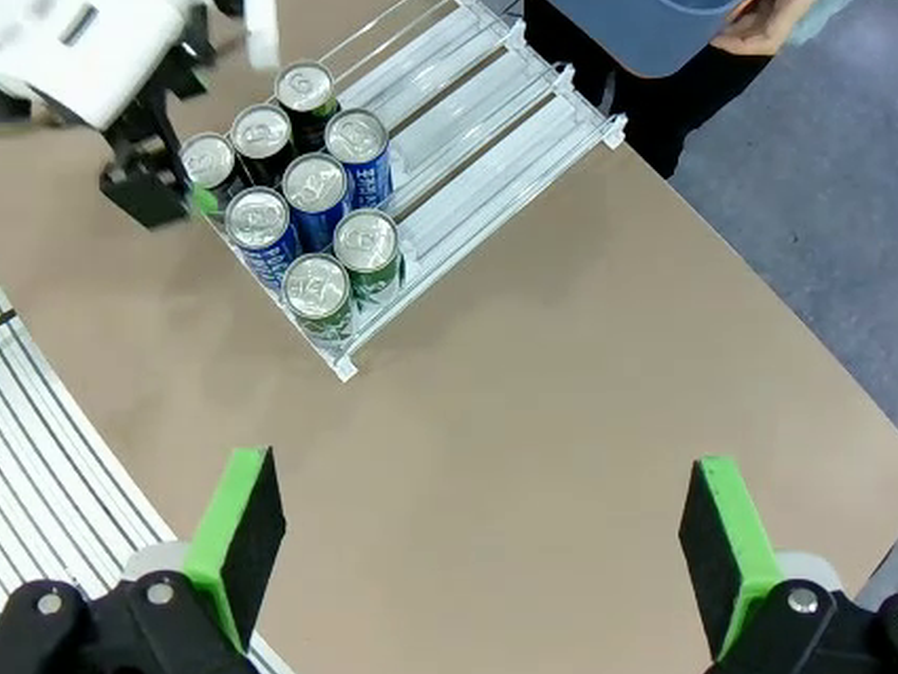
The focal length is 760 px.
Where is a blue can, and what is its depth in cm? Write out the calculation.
Position in the image: (313, 178)
Opposite edges: (291, 210), (349, 190)
Size in pixels = sqrt((349 - 291)^2 + (210 - 190)^2) = 61 px
Actual size ≈ 4.9 cm
Distance = focal length * actual size / size in pixels = 760 * 4.9 / 61 = 61.0 cm
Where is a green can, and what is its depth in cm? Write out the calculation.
Position in the image: (366, 235)
Opposite edges: (338, 261), (400, 249)
Size in pixels = sqrt((400 - 338)^2 + (261 - 249)^2) = 63 px
Actual size ≈ 4.9 cm
Distance = focal length * actual size / size in pixels = 760 * 4.9 / 63 = 59.1 cm
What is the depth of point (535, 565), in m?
0.657
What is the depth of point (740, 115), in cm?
183.1
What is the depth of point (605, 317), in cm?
72.5
